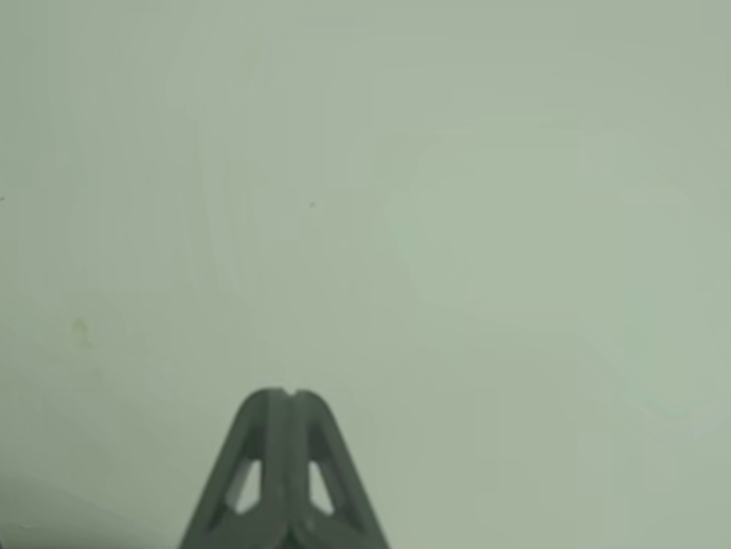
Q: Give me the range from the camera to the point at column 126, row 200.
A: approximately 633 mm
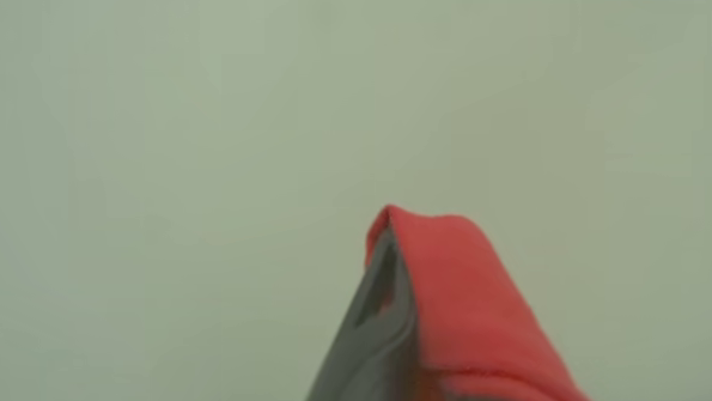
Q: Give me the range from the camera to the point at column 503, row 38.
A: approximately 521 mm
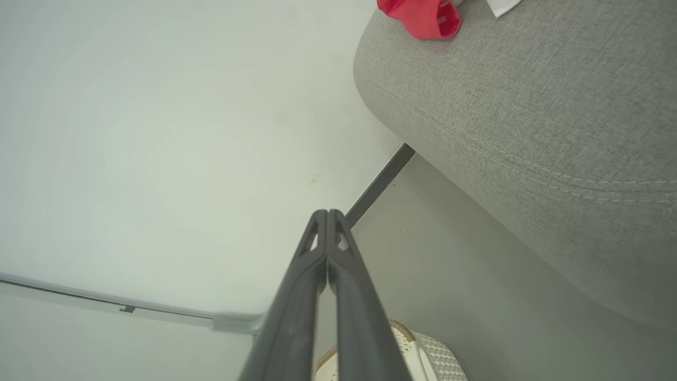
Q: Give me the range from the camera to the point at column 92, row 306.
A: approximately 738 mm
